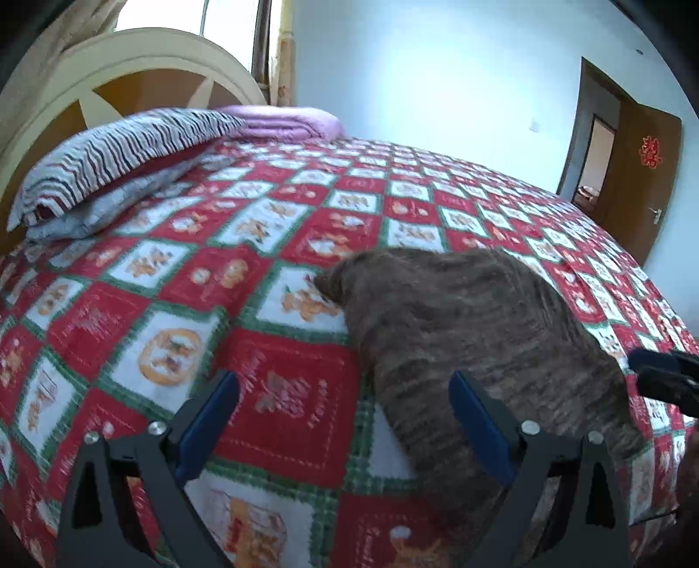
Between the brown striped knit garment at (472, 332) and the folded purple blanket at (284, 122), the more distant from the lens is the folded purple blanket.
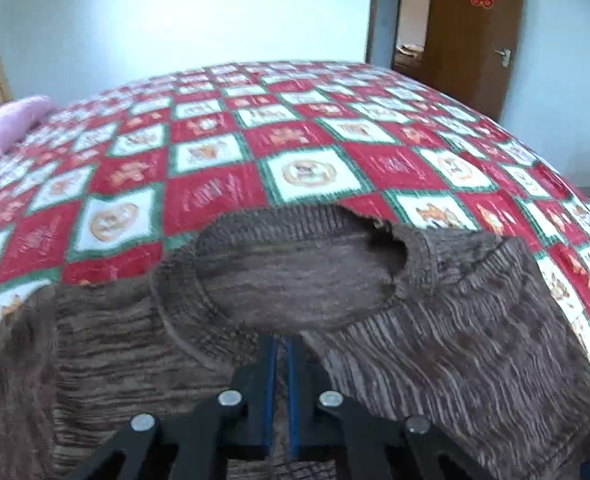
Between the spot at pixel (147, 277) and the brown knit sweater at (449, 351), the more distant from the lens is the spot at pixel (147, 277).
